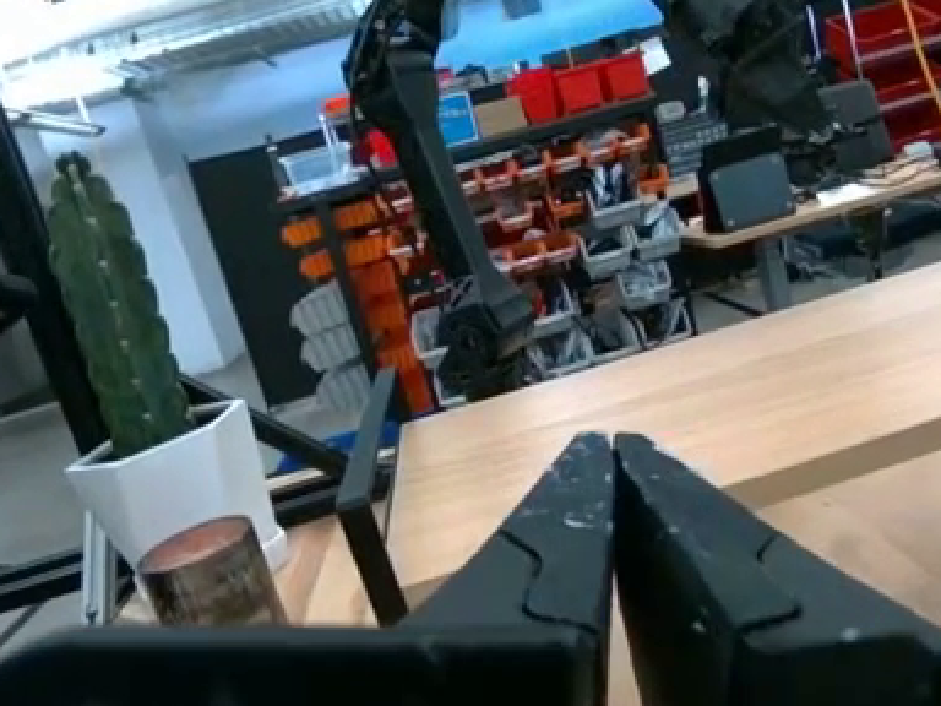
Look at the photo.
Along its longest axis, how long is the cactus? roughly 23.3 cm
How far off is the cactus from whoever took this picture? roughly 61.0 cm
